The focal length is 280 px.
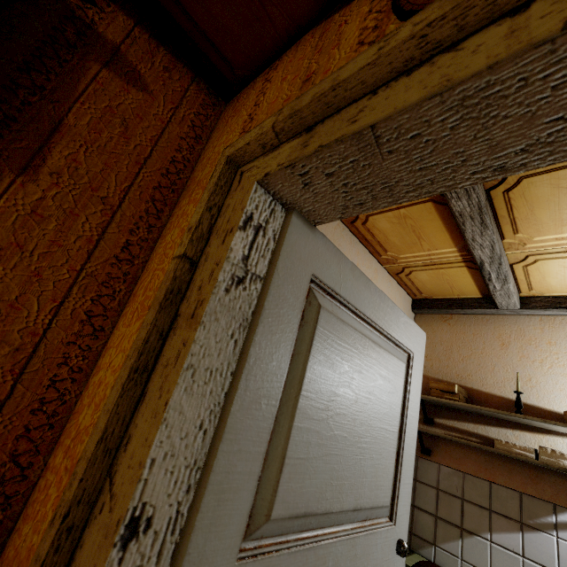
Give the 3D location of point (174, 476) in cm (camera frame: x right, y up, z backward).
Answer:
(-21, -38, -55)

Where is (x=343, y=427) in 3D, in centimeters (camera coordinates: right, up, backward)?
(19, -46, -91)

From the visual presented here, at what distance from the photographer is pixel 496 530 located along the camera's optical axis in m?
2.00

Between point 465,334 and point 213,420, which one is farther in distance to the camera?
point 465,334

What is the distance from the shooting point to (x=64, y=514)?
0.55 meters

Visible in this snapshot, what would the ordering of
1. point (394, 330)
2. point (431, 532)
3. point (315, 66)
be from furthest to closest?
point (431, 532) → point (394, 330) → point (315, 66)

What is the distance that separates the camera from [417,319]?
9.91 feet

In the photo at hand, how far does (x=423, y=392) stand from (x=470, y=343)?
628mm

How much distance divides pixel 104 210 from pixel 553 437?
3.06m

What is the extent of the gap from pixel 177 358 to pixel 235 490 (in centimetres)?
31

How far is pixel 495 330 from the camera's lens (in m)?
2.52

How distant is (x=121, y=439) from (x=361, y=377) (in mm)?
743

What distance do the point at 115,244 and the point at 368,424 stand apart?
1.14m

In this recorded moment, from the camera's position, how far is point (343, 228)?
7.09ft

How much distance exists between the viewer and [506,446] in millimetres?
1944

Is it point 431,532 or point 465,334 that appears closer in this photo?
point 431,532

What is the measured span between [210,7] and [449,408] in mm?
3115

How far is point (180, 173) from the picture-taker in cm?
125

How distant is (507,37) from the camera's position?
399 mm

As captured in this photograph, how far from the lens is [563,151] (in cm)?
47

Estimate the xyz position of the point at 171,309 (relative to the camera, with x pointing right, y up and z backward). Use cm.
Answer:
(-28, -7, -71)

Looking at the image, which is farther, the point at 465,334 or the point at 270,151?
the point at 465,334

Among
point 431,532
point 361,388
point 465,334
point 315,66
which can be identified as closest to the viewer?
point 315,66
